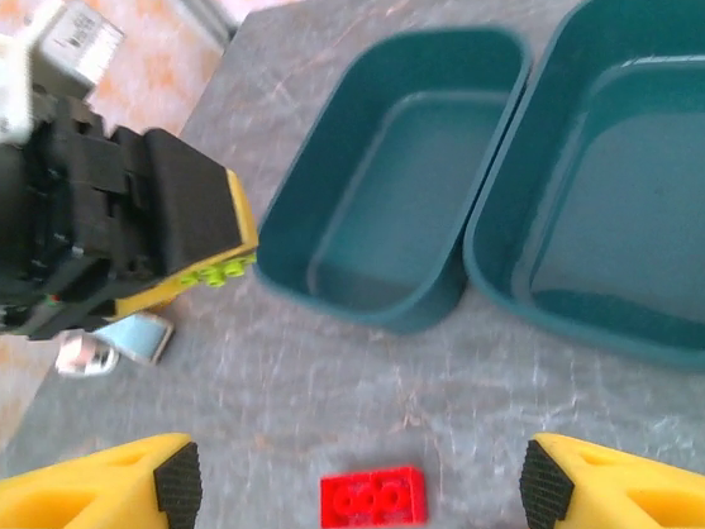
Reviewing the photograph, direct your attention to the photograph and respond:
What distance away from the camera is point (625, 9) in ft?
1.074

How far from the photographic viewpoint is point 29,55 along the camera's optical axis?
189 millimetres

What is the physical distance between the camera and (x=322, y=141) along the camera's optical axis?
412 mm

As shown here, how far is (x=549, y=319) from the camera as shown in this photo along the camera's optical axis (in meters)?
0.245

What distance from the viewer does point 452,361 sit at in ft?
1.088

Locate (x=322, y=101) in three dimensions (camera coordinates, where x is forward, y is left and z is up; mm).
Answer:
(532, 32, 174)

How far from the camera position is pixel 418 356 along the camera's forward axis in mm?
346

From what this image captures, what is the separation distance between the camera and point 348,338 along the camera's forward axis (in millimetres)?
381

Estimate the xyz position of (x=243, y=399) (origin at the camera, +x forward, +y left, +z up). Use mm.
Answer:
(404, 89, -111)

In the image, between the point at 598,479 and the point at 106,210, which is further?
the point at 106,210

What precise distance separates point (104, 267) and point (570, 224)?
0.284 m

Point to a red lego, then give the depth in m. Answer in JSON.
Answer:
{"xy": [372, 496], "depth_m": 0.299}

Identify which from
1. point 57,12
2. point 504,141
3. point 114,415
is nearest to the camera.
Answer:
point 57,12

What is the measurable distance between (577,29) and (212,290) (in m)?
0.376

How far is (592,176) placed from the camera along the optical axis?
338mm

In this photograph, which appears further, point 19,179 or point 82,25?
point 82,25

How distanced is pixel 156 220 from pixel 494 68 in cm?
30.9

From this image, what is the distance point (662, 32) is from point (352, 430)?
1.135 feet
